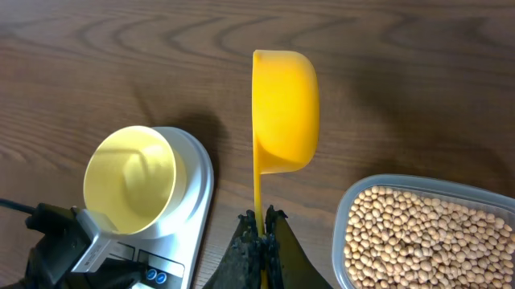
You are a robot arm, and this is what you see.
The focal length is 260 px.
I'm trying to aim at the scale at column 163, row 247 — tell me the sideways and up/down shift. Report lengths in inches. Leave out the unit. Positive means right and down. -4.4, +7.0
Give the distance from the end effector fingertips to the pale yellow bowl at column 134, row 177. Report lengths in inches. Leave out the unit. 11.1
